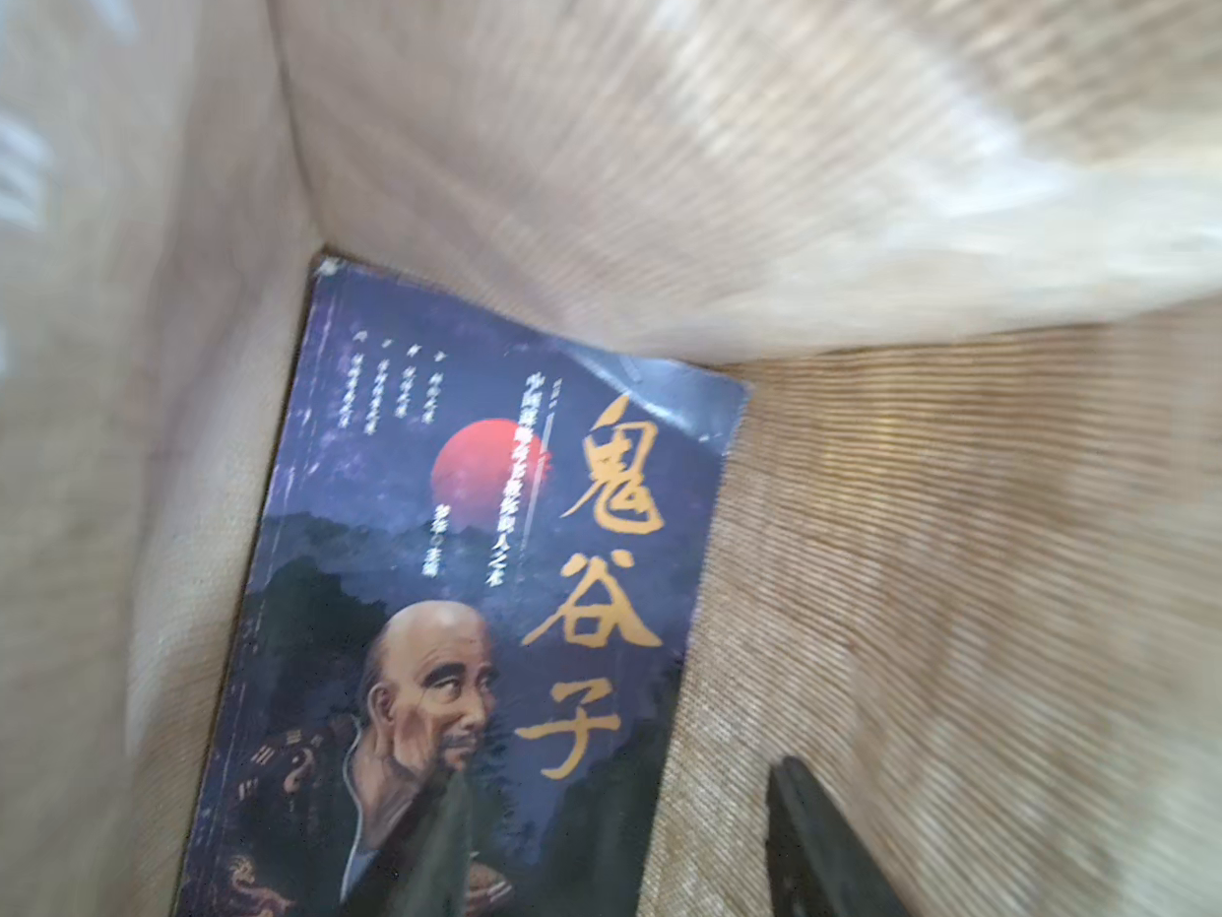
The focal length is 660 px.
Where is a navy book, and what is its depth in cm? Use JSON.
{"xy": [474, 579], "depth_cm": 20.8}
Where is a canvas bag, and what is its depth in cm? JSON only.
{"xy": [749, 91], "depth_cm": 6.1}
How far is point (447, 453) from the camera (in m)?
0.20
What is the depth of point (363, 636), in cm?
20.0
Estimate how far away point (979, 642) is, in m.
0.13
